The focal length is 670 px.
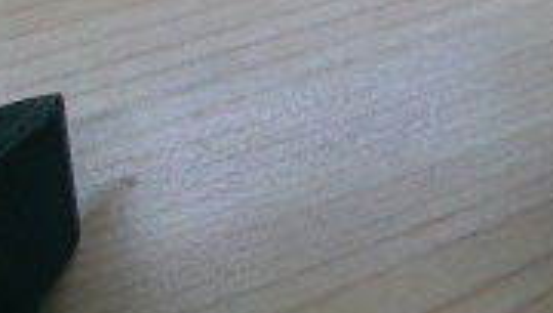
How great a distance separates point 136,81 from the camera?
12.2cm

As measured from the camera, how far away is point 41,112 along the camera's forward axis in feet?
0.28

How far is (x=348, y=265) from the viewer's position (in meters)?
0.11

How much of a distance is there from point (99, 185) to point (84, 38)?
0.095 feet

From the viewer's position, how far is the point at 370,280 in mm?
110

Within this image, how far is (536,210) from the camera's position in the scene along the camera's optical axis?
113 millimetres

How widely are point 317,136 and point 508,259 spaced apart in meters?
0.04

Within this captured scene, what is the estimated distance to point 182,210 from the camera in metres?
0.12

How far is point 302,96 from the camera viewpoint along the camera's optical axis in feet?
0.39

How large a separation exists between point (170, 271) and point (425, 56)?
60mm

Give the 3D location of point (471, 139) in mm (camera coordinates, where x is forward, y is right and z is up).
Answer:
(118, 35, 3)

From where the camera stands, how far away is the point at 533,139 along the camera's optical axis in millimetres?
117

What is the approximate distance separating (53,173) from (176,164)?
1.27 inches

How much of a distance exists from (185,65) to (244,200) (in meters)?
0.03

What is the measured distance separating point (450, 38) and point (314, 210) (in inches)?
1.68

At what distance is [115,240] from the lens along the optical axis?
0.372ft

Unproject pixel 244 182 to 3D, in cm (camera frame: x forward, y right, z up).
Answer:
(11.6, -0.5, -0.4)

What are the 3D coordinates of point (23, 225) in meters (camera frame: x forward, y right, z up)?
(0.080, -0.030, -0.008)
